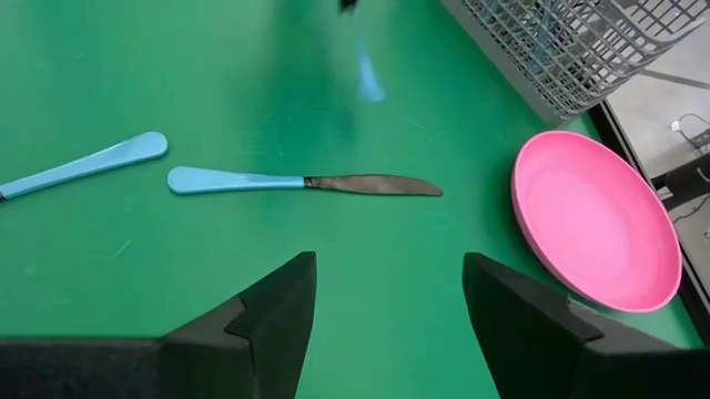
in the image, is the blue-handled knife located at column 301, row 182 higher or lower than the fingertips Higher
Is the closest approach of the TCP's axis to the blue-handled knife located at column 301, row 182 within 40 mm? No
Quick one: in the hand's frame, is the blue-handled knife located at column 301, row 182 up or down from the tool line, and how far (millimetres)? 33 mm down
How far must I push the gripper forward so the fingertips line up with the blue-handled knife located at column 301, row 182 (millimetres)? 186 mm
